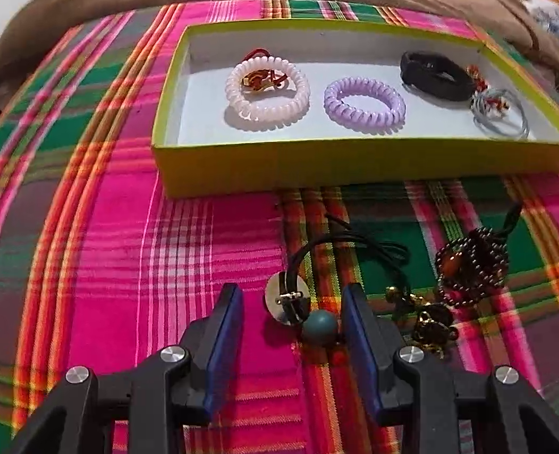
Input: What distance separates the point at <48, 194> from the camera?
(A) 281 mm
(B) 154 mm
(C) 85 mm
Output: B
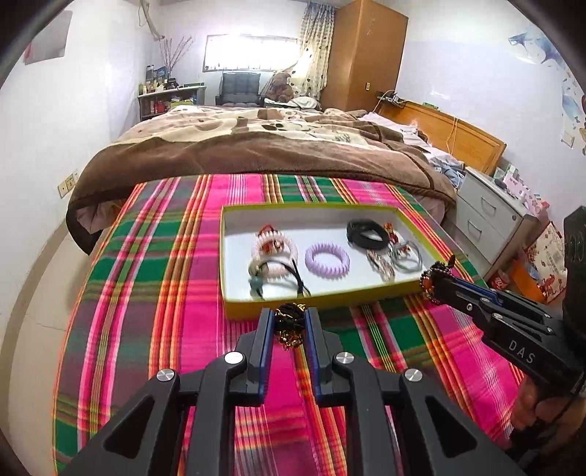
Input: What distance separates the point at <391, 116> from the camera?
(A) 9348 mm
(B) 3073 mm
(C) 5360 mm
(D) 1762 mm
Output: D
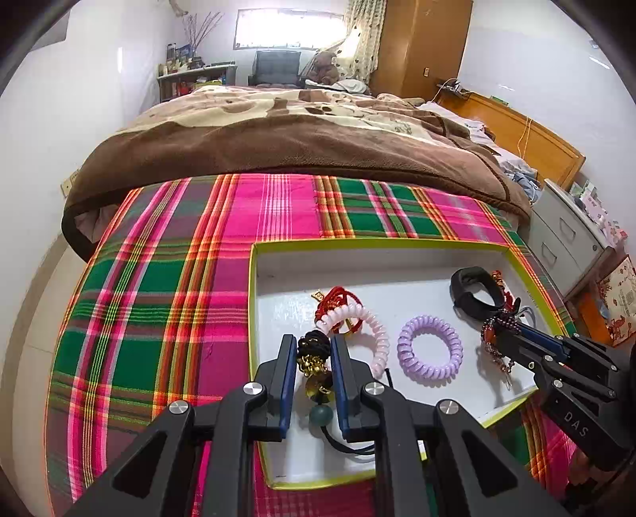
Input: What distance separates the point at <130, 266> from the camera?
(A) 175 mm
(B) 320 mm
Output: A
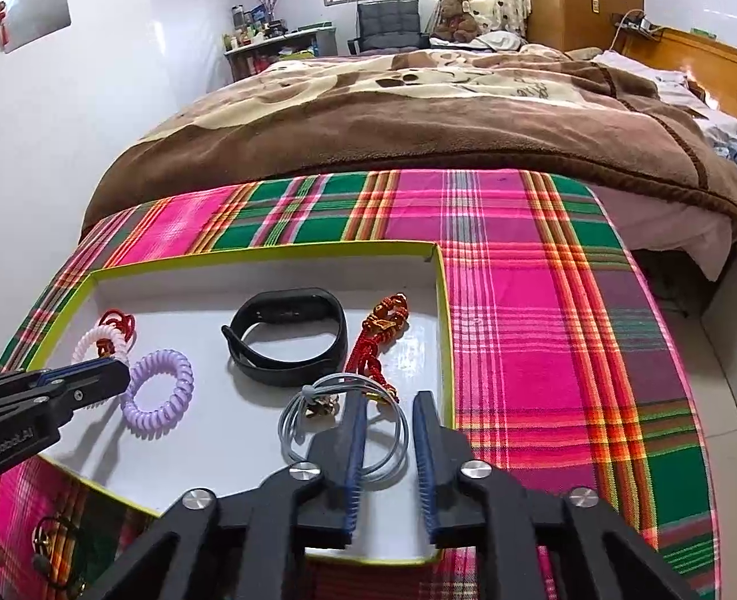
Input: What distance separates the point at <458, 254> from the camera?
(A) 59 mm
(B) 115 mm
(C) 224 mm
Output: C
